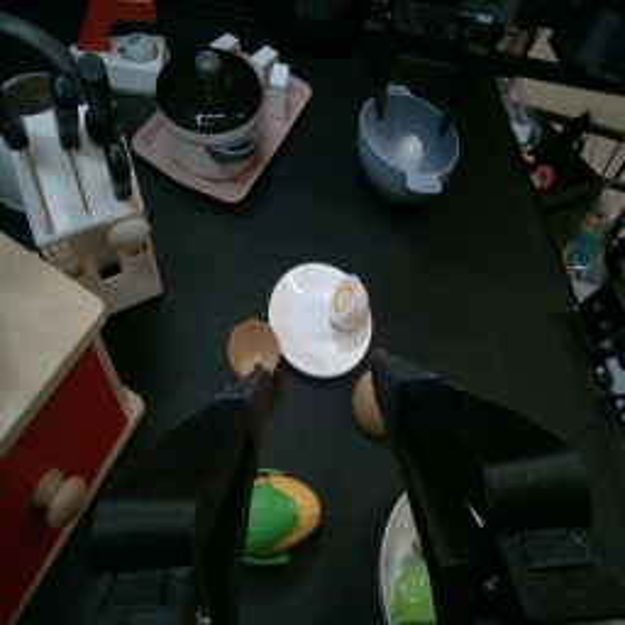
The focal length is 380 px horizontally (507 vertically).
what depth is the knife block at (x=86, y=186) at
A rough figure will do. -> Close to 27 cm.
Camera-to-small white plate at (x=299, y=338) range? A rough figure will do. -> It's roughly 36 cm from the lens.
how far away is the surface at (x=499, y=382) from the camera in this shot
A rough figure will do. -> About 37 cm from the camera.
The corn cob at (x=284, y=513) — depth? A rough figure will do. -> 26 cm, roughly.
What distance is the pink tray at (x=218, y=189) from the camera at? A rough figure will do. -> It's 43 cm away.
So how far is the knife block at (x=86, y=186) from the corn cob at (x=284, y=513)? A rough figure will do. -> I'd say 22 cm.
